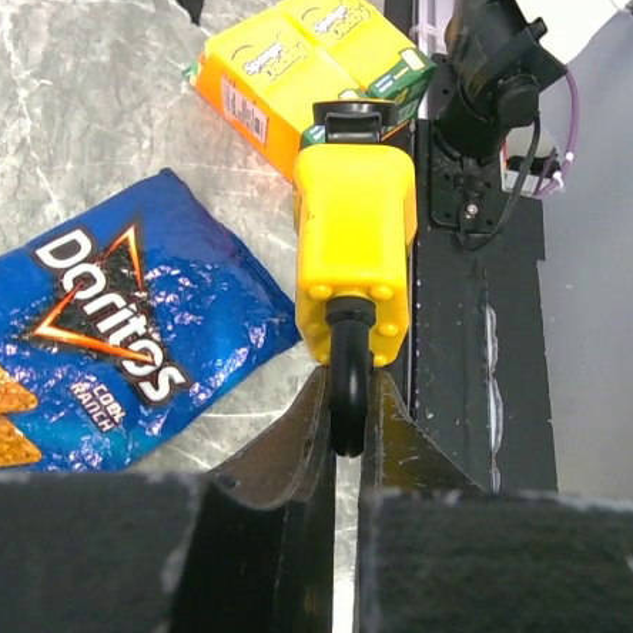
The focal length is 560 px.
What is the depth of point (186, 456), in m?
0.377
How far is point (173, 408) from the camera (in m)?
0.361
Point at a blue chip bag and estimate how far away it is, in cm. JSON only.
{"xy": [129, 317], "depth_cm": 36.7}
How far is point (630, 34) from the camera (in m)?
0.666
